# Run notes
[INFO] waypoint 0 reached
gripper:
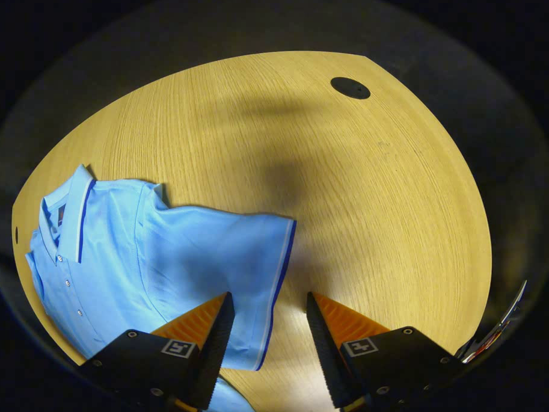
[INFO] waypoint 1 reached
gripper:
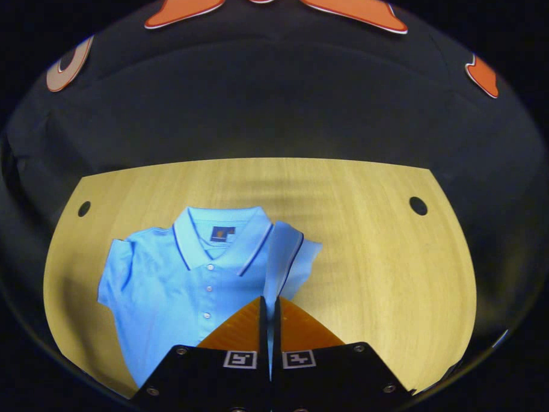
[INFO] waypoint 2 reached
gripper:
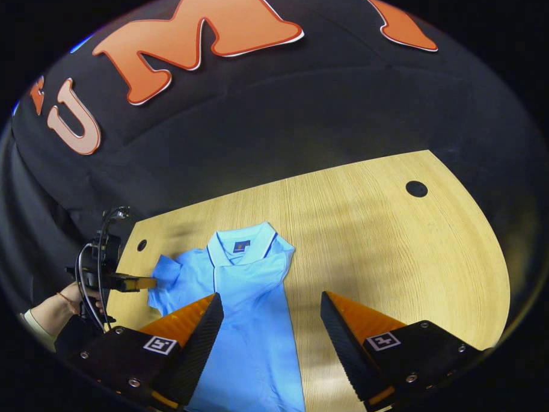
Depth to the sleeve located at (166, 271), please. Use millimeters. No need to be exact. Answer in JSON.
{"estimate_mm": 408}
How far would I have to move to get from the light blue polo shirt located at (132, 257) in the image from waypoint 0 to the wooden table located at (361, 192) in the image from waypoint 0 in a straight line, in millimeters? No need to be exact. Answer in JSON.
{"estimate_mm": 211}
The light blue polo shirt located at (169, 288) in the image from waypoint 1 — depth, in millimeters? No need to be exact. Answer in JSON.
{"estimate_mm": 243}
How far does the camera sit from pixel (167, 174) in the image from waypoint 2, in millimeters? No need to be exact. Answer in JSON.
{"estimate_mm": 463}
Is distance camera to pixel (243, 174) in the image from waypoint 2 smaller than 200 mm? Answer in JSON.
{"estimate": false}
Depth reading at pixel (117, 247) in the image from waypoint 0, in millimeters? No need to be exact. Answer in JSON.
{"estimate_mm": 135}
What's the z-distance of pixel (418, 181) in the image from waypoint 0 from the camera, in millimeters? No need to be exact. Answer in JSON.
{"estimate_mm": 153}
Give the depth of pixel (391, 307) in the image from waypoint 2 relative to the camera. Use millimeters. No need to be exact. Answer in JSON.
{"estimate_mm": 222}
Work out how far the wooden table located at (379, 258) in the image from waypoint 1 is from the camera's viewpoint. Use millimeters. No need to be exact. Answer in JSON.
{"estimate_mm": 280}
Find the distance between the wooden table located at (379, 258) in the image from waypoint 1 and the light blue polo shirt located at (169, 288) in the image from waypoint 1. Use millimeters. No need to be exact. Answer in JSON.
{"estimate_mm": 348}
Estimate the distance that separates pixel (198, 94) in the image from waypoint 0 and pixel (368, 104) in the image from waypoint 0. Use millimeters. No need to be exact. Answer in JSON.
{"estimate_mm": 198}
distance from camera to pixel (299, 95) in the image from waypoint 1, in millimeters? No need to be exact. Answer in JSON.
{"estimate_mm": 267}
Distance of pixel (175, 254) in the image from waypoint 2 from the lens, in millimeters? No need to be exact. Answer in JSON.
{"estimate_mm": 469}
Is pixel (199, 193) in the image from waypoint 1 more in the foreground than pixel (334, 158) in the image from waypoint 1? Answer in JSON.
{"estimate": true}
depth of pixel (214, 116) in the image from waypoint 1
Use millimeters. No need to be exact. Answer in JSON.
{"estimate_mm": 304}
